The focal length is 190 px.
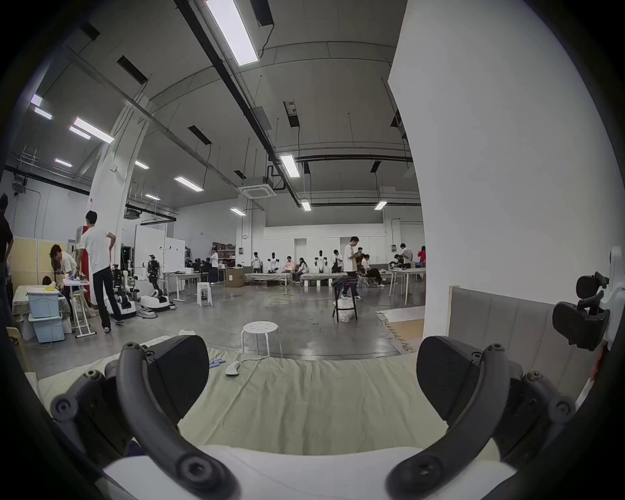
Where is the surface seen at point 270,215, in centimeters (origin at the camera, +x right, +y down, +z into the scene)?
(-213.9, -181.6, 913.5)

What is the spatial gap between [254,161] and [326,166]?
10.614ft

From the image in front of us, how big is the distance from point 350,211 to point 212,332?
8.031m

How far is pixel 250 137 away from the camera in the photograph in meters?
5.536

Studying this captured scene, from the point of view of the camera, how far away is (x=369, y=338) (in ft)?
7.358

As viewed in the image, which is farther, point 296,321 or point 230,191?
point 230,191

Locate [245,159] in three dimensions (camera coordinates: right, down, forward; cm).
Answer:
(-279.8, -381.4, 683.8)

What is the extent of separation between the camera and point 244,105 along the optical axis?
243.8 centimetres

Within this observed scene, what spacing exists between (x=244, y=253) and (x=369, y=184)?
7.610 metres

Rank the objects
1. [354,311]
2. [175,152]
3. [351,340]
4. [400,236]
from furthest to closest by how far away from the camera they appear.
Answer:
[400,236], [175,152], [354,311], [351,340]

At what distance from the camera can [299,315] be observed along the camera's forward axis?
344.4 cm

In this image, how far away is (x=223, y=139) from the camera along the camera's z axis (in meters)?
5.397

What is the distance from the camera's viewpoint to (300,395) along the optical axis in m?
0.609

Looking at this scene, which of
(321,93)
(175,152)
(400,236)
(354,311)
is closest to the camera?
(354,311)

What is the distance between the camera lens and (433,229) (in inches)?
48.04

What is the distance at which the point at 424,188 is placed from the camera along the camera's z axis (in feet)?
4.288

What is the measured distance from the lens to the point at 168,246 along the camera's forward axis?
14.882ft

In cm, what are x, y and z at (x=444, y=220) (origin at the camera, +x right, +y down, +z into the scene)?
(90.7, -20.9, 106.0)

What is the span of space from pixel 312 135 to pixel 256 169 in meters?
3.346

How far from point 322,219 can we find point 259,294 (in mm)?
4822

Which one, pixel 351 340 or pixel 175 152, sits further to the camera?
pixel 175 152

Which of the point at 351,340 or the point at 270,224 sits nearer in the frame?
the point at 351,340

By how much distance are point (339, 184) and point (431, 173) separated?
8963mm
